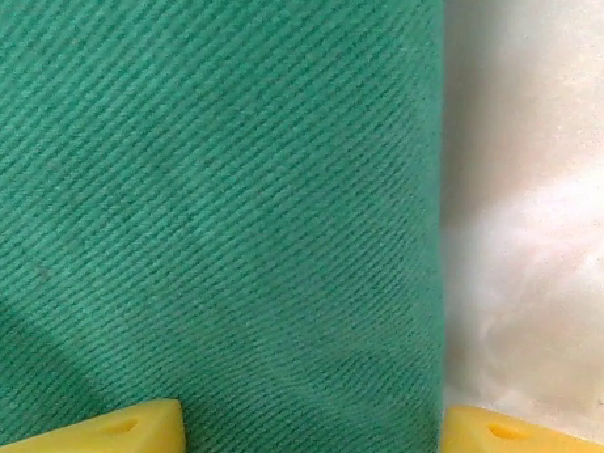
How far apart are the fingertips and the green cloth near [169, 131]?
About 2.3 inches straight-line.
